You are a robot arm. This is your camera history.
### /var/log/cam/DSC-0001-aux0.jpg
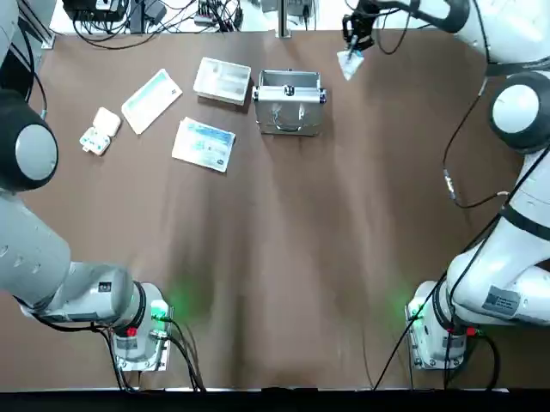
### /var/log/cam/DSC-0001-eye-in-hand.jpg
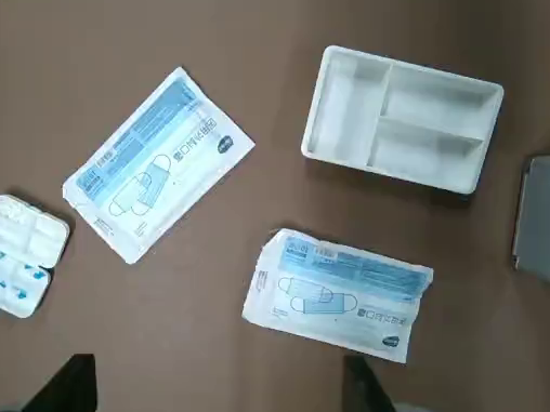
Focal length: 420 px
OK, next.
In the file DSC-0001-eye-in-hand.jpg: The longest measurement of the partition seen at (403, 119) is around 9.3 in.
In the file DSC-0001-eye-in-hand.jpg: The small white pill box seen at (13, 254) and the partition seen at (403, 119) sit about 22.8 in from each other.
